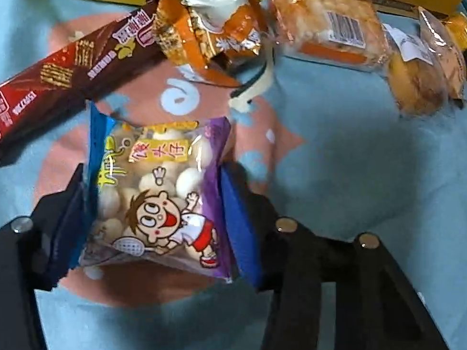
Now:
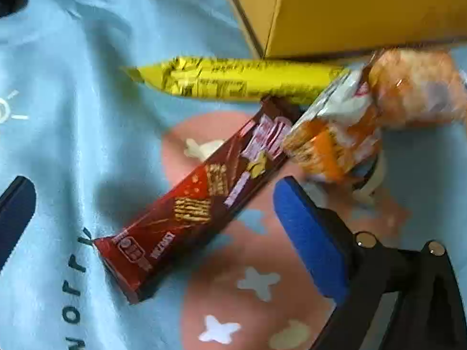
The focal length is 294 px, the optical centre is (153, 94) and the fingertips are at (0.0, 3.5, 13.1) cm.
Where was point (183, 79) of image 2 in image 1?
out of view
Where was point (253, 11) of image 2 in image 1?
out of view
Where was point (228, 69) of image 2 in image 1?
out of view
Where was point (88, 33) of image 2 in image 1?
out of view
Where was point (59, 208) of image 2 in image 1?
out of view
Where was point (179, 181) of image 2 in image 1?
[52, 53]
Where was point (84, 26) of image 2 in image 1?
out of view
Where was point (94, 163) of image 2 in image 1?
out of view
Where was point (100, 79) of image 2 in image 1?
out of view
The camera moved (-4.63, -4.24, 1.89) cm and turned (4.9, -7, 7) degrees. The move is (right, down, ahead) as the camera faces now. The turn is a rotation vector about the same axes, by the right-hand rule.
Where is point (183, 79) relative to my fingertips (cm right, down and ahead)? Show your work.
Match in image 1: out of view, so can't triangulate
Estimated depth: about 14.8 cm
Right of the camera = (x - centre x) * depth / focal length = (183 - 153) * 14.8 / 294 = 1.5 cm
Down from the camera = (y - centre y) * depth / focal length = (79 - 94) * 14.8 / 294 = -0.8 cm
Offset = (right, down, depth) - fingertips = (1.5, -0.8, 14.8) - (0.0, 3.5, 13.1) = (1.5, -4.3, 1.7) cm
Would the fingertips close on that exact spot? no
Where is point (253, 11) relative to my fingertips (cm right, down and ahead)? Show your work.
Match in image 1: out of view, so can't triangulate
Estimated depth: about 15.8 cm
Right of the camera: about 5.8 cm
Down from the camera: about -4.8 cm
Offset = (right, down, depth) - fingertips = (5.8, -4.8, 15.8) - (0.0, 3.5, 13.1) = (5.8, -8.3, 2.7) cm
Would the fingertips close on that exact spot? no
